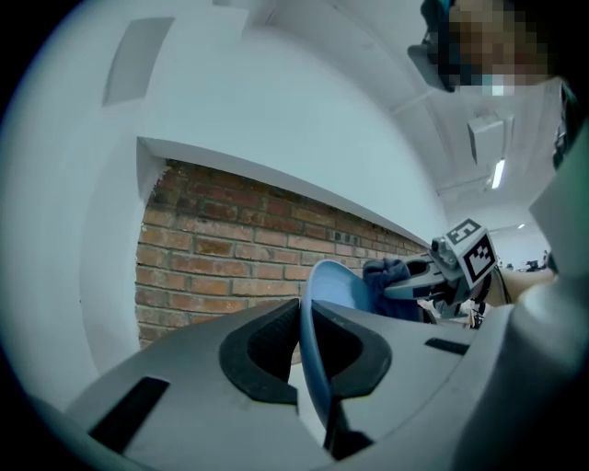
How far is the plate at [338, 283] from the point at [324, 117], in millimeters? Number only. 645
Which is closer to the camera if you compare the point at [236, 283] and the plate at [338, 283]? plate at [338, 283]
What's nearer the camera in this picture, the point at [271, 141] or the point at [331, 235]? point at [271, 141]
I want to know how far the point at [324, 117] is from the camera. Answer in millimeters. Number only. 481
